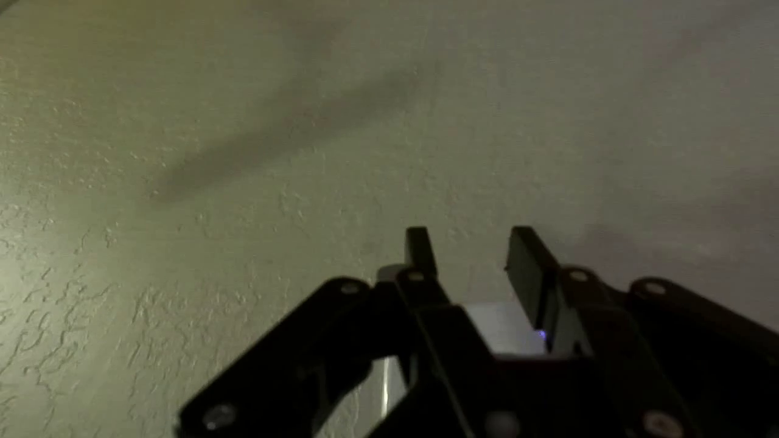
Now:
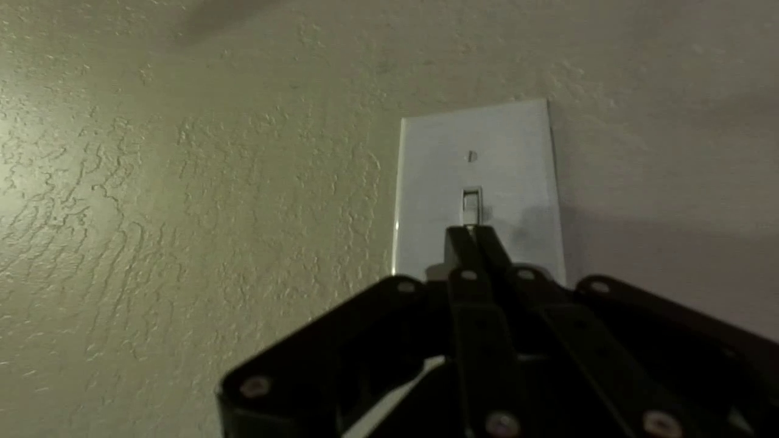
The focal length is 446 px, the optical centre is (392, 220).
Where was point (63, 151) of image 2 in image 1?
[3, 319]
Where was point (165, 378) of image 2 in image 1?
out of view
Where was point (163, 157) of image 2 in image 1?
[114, 337]
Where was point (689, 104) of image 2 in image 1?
hidden
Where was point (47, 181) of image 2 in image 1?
out of view
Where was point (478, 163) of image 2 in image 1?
hidden
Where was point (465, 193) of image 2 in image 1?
hidden
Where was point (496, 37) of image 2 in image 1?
[488, 223]
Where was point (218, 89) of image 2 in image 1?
[188, 257]
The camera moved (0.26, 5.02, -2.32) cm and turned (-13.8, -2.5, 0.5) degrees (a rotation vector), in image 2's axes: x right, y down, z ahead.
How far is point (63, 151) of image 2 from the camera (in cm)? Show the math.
In image 1: (3, 319)
Lens distortion: small
With the camera's turn undone = (3, 319) rotated by (13.8, 2.5, -0.5) degrees = (45, 212)
Disparity in y = 212 - 151 = 61 px
Pixels from centre = 212 - 220 = -8 px
Depth = (focal length * move down - pixels from centre * move ahead) / disparity = (446 * 5.02 - (-8) * (-2.32)) / 61 = (2238.92 - 18.56) / 61 = 2220.36 / 61 = 36.4 cm
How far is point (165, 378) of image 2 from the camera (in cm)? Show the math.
In image 1: out of view, so can't triangulate
Estimated depth ~ 24.0 cm
